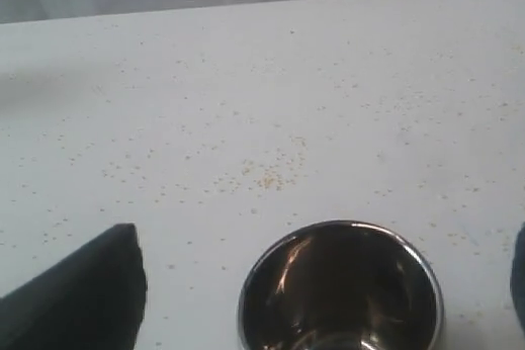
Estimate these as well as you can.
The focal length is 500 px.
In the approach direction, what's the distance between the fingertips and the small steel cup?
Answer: 6.4cm
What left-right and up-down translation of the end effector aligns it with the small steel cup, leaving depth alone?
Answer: Right 0.6cm, then down 6.8cm
